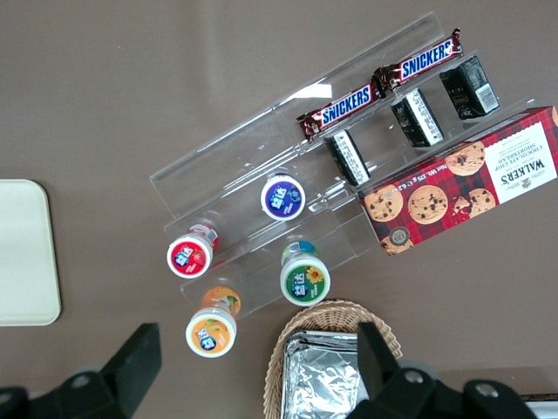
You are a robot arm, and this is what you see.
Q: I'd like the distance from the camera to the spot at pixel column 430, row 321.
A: 63.3 cm
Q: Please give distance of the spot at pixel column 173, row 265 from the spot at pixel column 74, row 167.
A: 27.7 cm
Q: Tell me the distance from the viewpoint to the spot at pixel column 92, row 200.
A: 57.9 cm
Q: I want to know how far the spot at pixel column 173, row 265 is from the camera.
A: 44.3 cm
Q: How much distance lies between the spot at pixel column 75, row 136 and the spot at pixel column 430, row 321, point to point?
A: 68.6 cm
